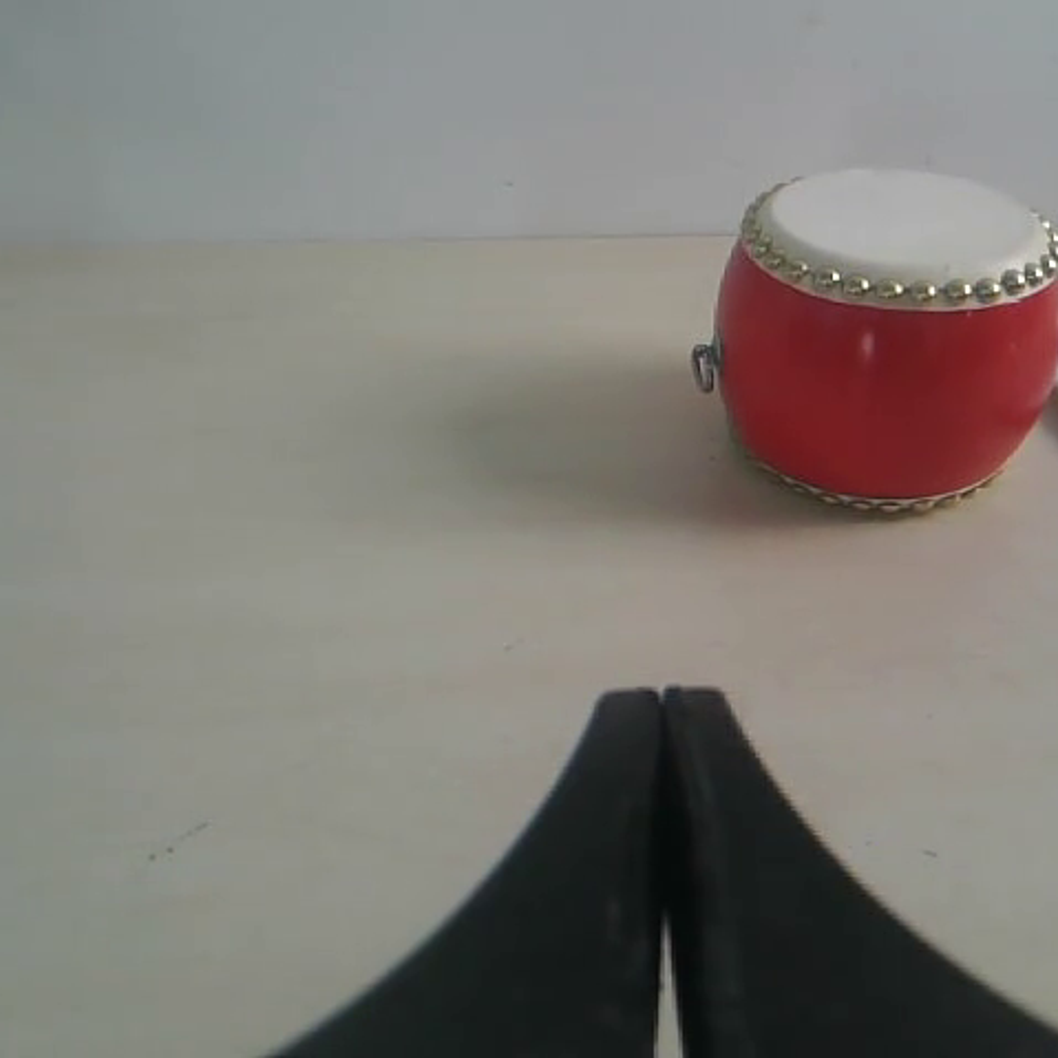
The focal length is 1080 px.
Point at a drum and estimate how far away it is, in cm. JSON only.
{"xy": [882, 361], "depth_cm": 38.7}
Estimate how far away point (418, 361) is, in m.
0.535
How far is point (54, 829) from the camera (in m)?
0.312
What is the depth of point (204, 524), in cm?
42.6
